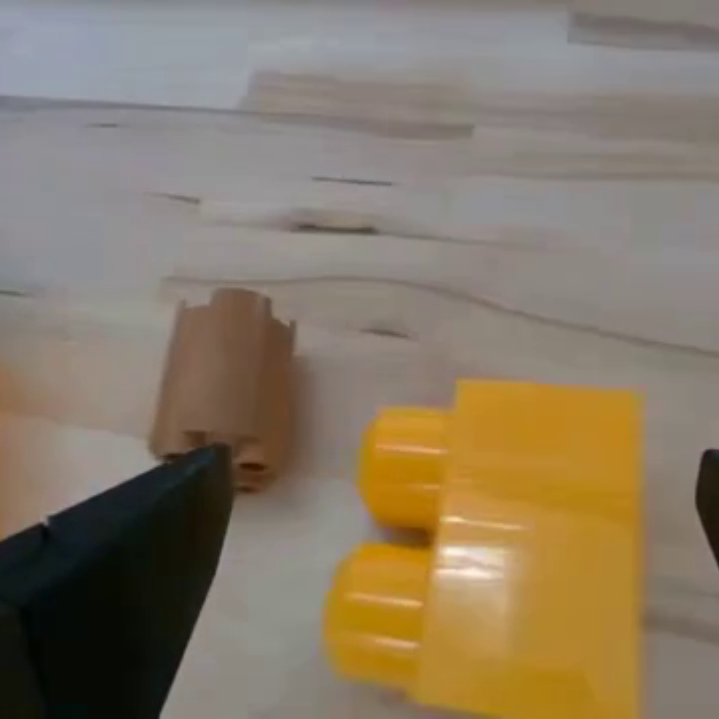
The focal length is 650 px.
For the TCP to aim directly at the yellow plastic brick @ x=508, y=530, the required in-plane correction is 9 millimeters to the right and 18 millimeters down.
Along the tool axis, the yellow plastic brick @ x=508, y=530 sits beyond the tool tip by 8 millimeters.
